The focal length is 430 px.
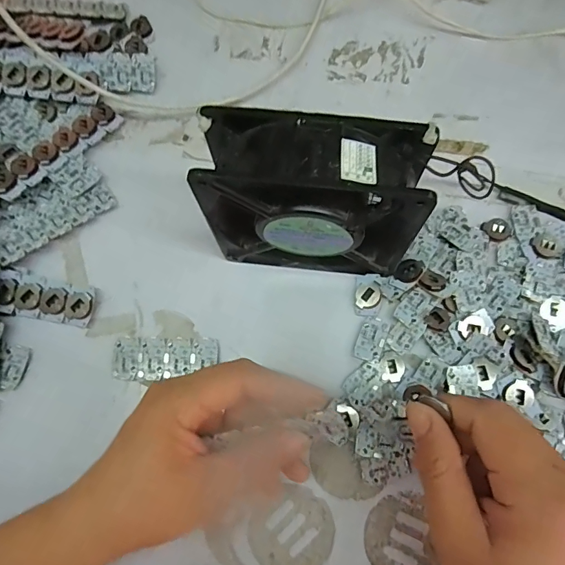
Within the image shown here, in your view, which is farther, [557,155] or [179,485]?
[557,155]

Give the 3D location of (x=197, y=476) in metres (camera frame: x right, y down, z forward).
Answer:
(-0.043, 0.098, 0.211)

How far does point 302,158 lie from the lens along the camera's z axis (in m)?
0.20

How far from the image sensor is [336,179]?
0.20m

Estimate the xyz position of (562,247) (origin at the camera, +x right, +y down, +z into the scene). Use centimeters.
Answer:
(19.9, -2.4, 29.9)

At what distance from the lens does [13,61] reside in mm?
344

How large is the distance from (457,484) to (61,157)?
339 mm

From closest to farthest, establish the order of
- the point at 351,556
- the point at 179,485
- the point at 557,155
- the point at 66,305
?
the point at 179,485 → the point at 351,556 → the point at 66,305 → the point at 557,155

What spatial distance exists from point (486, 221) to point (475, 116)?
0.09 metres

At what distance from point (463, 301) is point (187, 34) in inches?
12.39

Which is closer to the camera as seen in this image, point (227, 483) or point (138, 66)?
point (227, 483)

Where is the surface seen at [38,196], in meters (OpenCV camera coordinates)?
(-0.186, -0.065, 0.334)

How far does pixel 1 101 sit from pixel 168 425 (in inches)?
11.92

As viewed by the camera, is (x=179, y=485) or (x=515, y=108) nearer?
(x=179, y=485)

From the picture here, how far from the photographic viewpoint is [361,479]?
0.871ft

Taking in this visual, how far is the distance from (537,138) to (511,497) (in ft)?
0.92

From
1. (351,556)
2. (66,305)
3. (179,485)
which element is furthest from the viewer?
(66,305)

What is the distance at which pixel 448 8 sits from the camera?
0.38 meters

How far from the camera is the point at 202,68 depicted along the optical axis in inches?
14.41

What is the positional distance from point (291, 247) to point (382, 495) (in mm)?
169

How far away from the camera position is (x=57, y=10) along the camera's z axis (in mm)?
368

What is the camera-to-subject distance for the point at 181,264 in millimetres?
318

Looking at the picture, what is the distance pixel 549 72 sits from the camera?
0.35 metres
